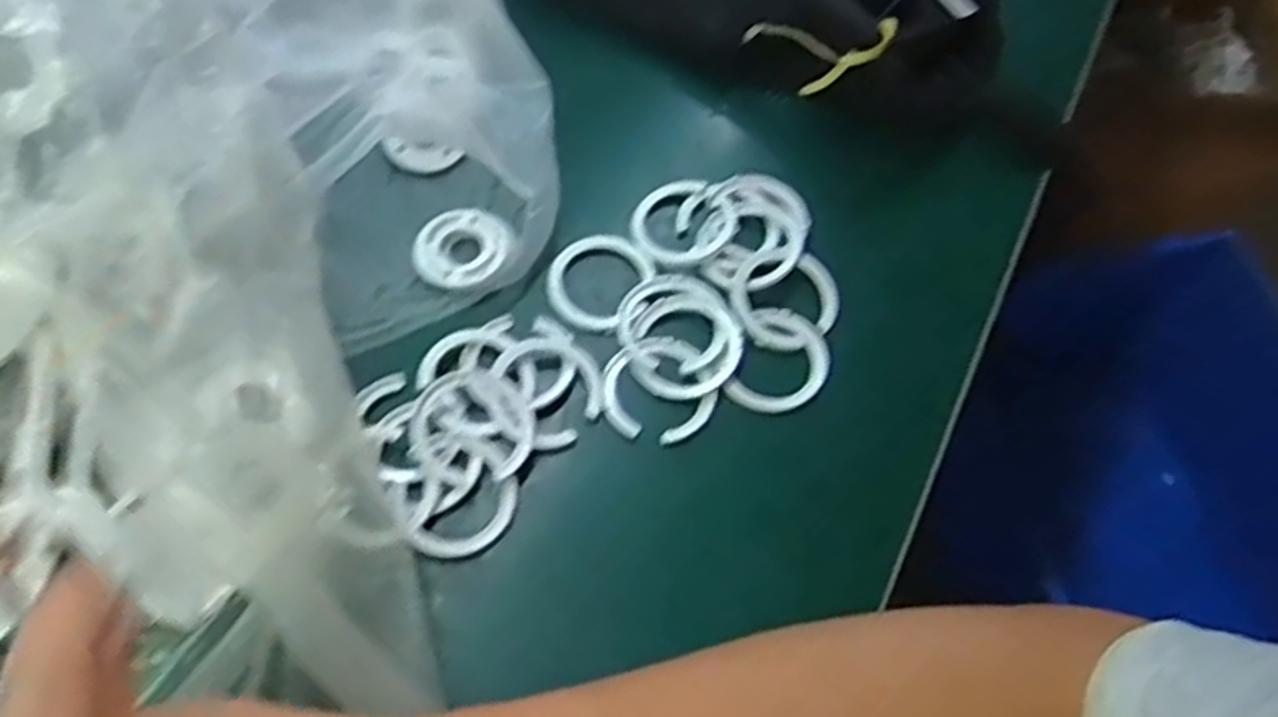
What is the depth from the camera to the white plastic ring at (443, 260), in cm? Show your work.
Opposite edges: (411, 249), (513, 249)
True span across the view: about 4.9 cm
Span in pixels = 513 - 411 = 102 px
Focal length: about 930 px
Distance = focal length * true span / span in pixels = 930 * 4.9 / 102 = 44.7 cm
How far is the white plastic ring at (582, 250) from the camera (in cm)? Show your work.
Opposite edges: (626, 239), (564, 320)
True span across the view: about 4.9 cm
Span in pixels = sqrt((626 - 564)^2 + (320 - 239)^2) = 102 px
Distance = focal length * true span / span in pixels = 930 * 4.9 / 102 = 44.7 cm
